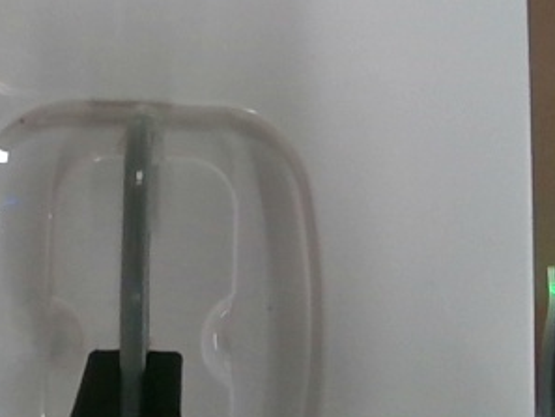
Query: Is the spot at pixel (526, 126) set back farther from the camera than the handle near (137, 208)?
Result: Yep
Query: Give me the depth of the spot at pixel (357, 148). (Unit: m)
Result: 0.205
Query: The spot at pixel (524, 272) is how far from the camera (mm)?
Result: 206
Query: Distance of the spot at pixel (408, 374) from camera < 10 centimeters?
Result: Nope
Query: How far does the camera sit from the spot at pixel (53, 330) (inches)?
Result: 7.6
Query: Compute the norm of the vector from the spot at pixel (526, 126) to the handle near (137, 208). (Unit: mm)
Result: 108
